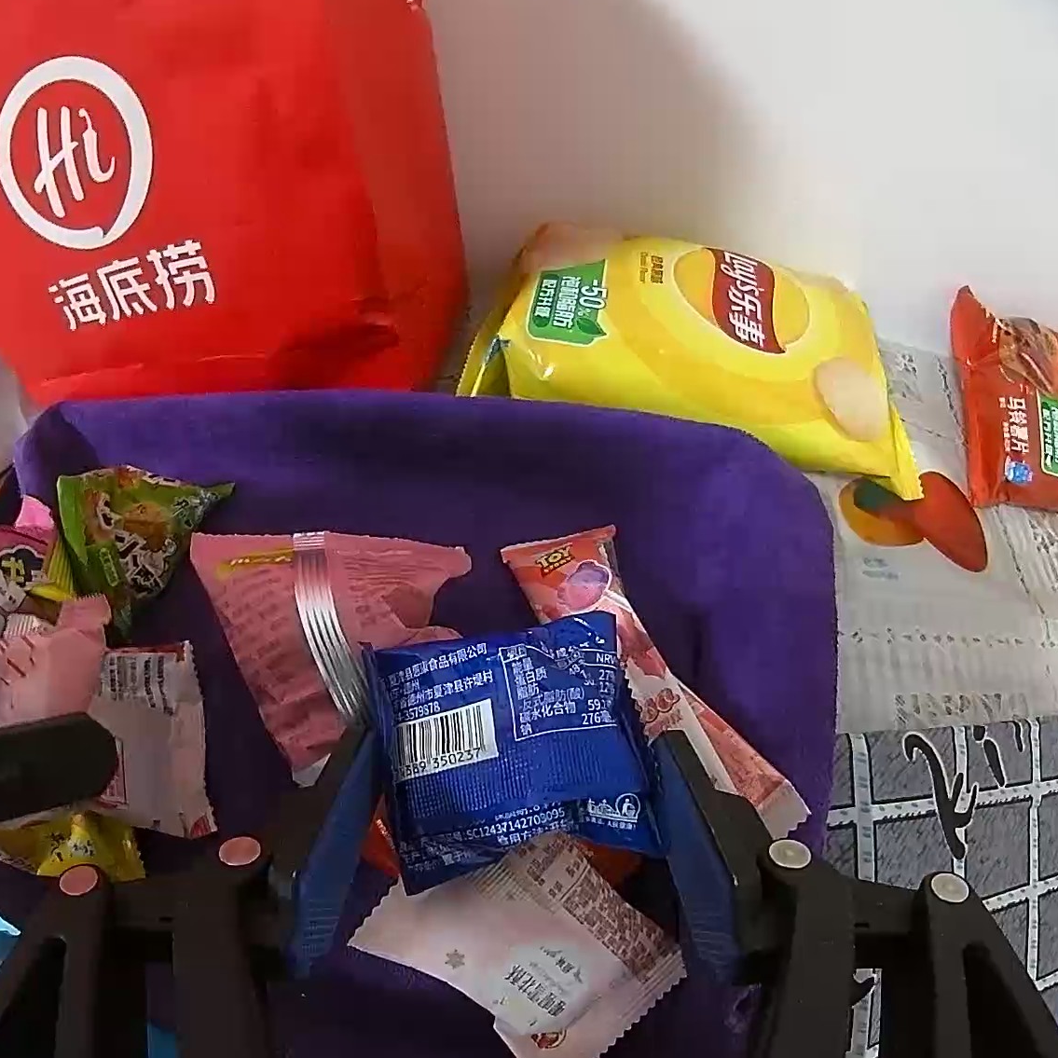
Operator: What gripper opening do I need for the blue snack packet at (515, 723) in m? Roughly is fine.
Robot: 0.05
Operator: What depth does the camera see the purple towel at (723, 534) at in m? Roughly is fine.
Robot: 0.17
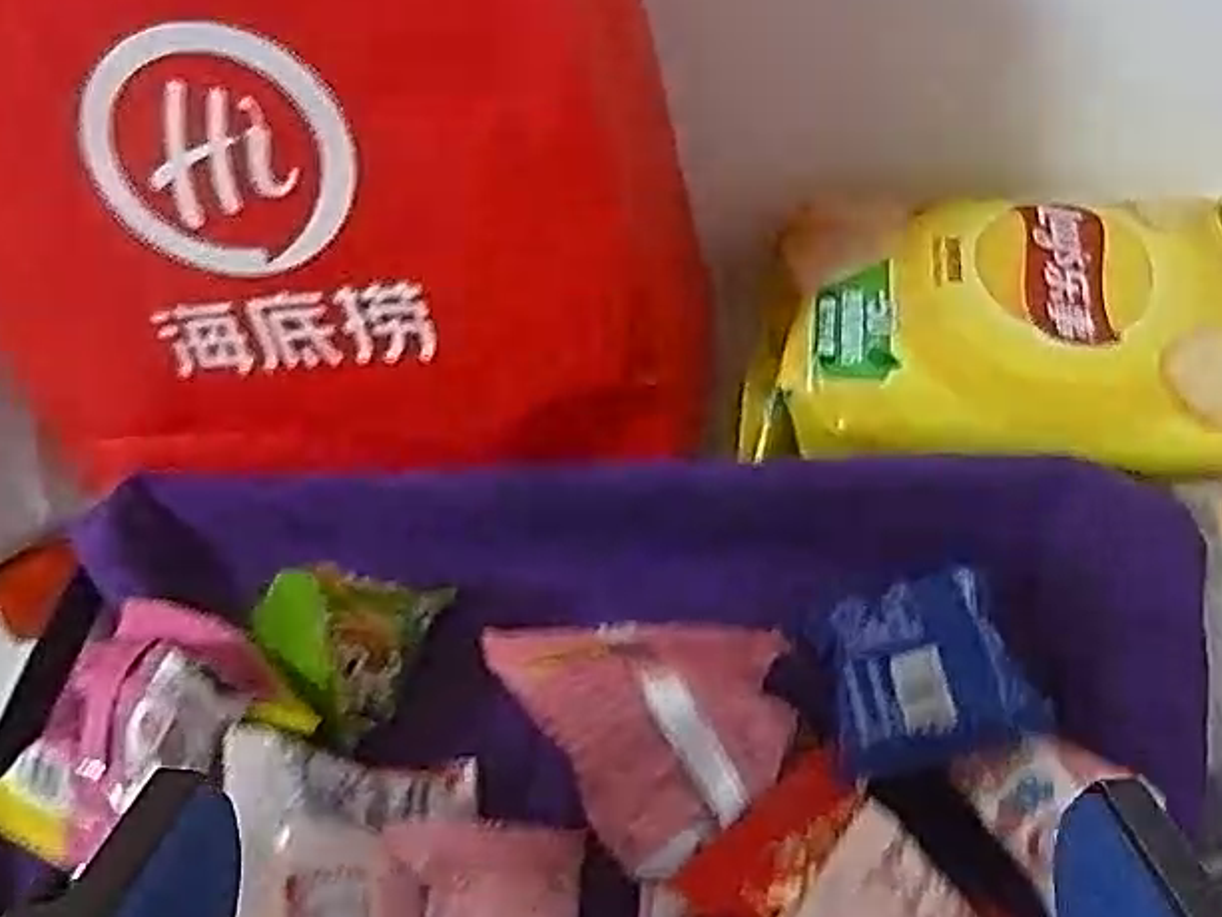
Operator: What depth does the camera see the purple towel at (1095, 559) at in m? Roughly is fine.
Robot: 0.33
